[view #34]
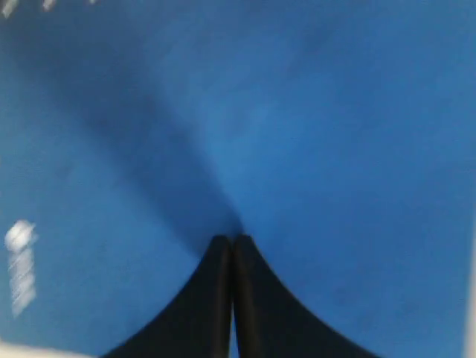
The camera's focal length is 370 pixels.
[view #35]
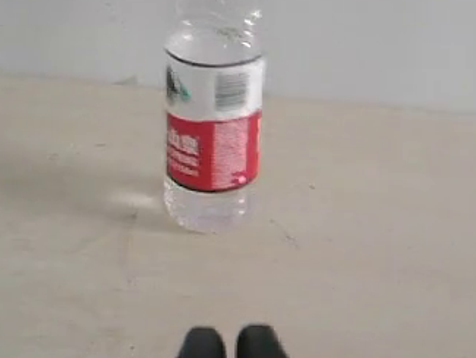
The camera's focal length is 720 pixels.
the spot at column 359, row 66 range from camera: 25 inches
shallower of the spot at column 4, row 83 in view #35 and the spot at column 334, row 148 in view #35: the spot at column 334, row 148 in view #35
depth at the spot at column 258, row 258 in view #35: 18 inches
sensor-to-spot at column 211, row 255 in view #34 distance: 4 inches
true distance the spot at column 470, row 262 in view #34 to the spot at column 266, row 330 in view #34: 3 inches
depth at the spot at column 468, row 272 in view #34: 4 inches
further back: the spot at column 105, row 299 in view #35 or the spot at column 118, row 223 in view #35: the spot at column 118, row 223 in view #35
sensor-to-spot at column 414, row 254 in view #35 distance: 19 inches
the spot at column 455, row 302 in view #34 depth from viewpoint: 4 inches
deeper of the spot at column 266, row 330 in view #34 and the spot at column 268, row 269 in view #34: the spot at column 268, row 269 in view #34
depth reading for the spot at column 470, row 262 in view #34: 4 inches
